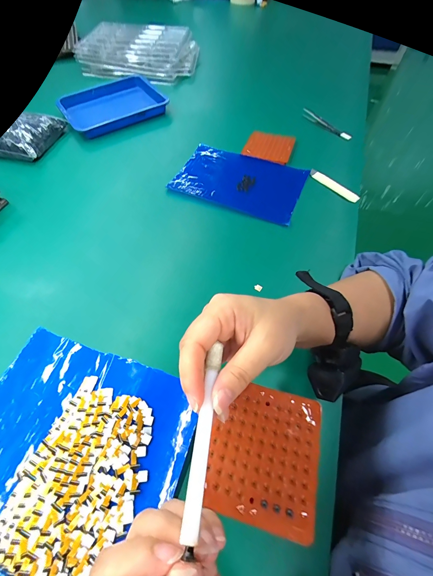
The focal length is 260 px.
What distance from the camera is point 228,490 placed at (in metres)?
0.183

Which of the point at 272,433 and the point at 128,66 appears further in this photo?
the point at 128,66

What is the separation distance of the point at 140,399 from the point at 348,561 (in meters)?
0.223

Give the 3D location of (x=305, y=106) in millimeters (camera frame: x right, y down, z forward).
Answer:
(195, -397, 571)

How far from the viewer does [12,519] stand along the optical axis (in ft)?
0.768

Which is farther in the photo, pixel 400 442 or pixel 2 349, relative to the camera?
pixel 2 349

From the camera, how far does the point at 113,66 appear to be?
69.5cm

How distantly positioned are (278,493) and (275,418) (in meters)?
0.047

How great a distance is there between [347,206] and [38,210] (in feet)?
1.741

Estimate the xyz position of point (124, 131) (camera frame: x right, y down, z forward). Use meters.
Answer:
(-0.204, -0.348, 0.579)

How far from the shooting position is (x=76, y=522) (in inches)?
9.14

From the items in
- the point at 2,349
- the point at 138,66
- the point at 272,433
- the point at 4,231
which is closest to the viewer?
the point at 272,433

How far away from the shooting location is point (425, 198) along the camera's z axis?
220.6cm

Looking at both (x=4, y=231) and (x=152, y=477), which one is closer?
(x=152, y=477)

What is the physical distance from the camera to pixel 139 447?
0.262m

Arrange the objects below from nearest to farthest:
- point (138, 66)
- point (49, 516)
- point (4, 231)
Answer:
point (49, 516), point (4, 231), point (138, 66)

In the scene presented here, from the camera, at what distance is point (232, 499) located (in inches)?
7.09

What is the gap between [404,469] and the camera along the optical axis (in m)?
0.211

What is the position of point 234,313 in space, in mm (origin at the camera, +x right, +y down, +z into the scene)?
(13, 18, 181)

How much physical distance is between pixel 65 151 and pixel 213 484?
2.026 ft

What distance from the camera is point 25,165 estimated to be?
0.498 metres

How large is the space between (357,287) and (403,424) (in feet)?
0.432

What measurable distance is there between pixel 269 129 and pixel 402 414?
85.1cm
